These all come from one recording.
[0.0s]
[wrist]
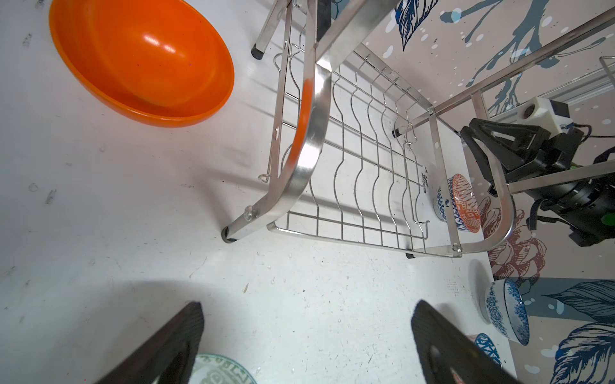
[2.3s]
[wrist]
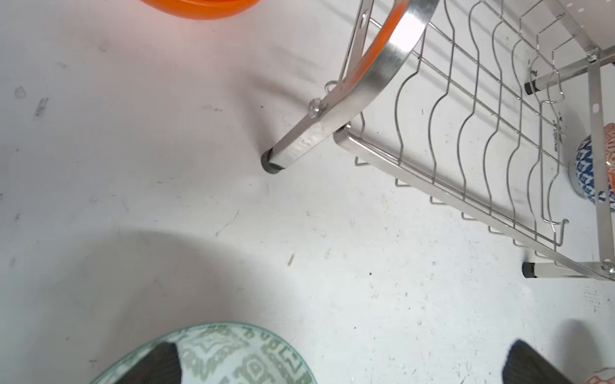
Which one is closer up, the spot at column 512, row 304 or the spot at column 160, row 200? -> The spot at column 160, row 200 is closer.
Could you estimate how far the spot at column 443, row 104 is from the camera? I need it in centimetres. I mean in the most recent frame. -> Maybe 32.6 centimetres.
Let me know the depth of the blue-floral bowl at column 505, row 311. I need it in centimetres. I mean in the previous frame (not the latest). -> Depth: 42.2 centimetres.
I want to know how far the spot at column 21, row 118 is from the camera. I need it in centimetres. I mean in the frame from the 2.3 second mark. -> The spot at column 21, row 118 sits about 18.0 centimetres away.
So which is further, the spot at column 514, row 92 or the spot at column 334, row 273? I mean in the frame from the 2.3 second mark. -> Probably the spot at column 514, row 92.
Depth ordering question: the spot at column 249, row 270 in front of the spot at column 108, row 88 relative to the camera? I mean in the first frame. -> no
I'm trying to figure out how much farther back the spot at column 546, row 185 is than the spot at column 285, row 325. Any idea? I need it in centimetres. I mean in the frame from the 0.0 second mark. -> The spot at column 546, row 185 is farther by 4.1 centimetres.
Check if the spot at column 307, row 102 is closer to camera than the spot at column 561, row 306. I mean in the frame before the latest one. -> yes
